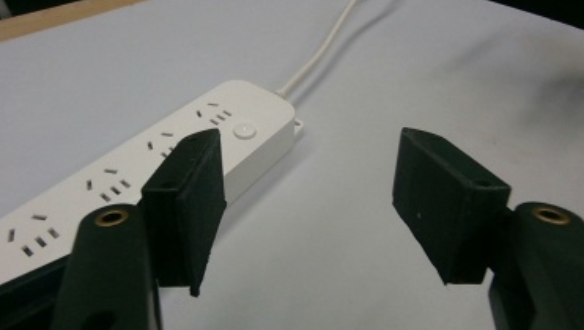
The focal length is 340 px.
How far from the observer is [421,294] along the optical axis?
18.9 centimetres

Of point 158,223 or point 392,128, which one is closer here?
point 158,223

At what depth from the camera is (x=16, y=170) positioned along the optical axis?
23.0 cm

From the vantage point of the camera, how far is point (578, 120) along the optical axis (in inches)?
12.53

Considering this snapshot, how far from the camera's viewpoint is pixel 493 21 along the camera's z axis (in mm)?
466

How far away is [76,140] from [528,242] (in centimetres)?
28.4

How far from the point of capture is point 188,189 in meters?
0.077

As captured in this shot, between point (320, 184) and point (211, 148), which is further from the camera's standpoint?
point (320, 184)

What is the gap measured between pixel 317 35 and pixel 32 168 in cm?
31.2

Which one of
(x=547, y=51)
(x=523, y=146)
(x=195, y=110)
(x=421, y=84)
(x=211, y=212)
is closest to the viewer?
(x=211, y=212)

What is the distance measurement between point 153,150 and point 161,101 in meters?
0.100

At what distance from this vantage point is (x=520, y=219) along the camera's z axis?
0.073 m

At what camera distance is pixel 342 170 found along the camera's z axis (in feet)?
0.826

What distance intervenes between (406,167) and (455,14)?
46.5 centimetres

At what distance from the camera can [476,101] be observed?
12.91 inches

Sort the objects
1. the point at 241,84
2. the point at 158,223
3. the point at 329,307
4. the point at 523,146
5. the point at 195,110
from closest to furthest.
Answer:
the point at 158,223
the point at 329,307
the point at 195,110
the point at 241,84
the point at 523,146

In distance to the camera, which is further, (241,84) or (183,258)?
(241,84)

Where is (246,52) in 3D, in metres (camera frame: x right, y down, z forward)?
(-0.049, -0.120, 0.364)

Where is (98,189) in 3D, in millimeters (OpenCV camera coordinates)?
(-108, 14, 186)

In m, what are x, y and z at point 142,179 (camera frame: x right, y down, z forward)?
(-0.086, 0.009, 0.194)

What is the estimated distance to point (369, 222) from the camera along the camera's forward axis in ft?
0.726

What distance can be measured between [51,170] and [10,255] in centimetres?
9.3

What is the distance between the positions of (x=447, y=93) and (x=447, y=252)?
29.0 centimetres
